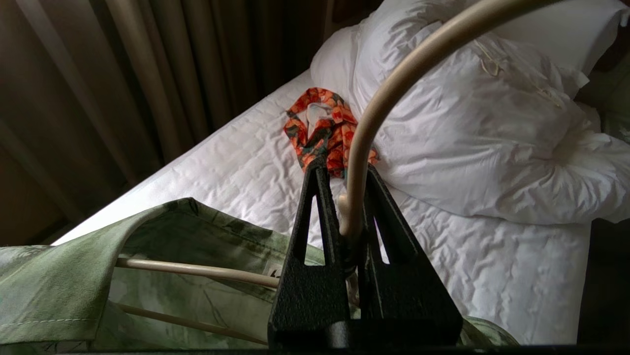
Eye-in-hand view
Comparing the spot at (591, 115) and the spot at (582, 284), the more distant object is the spot at (591, 115).
In this image, the depth of the spot at (456, 109) is roughly 84 cm.
From the lens, the spot at (376, 74) is about 95 cm away.
Of the spot at (512, 49) and the spot at (119, 146), the lower depth value goes to the spot at (512, 49).
The segment joining the spot at (512, 49) and the spot at (591, 115) has a length of 61 cm.
From the lens, the spot at (132, 125) is about 165 cm away.
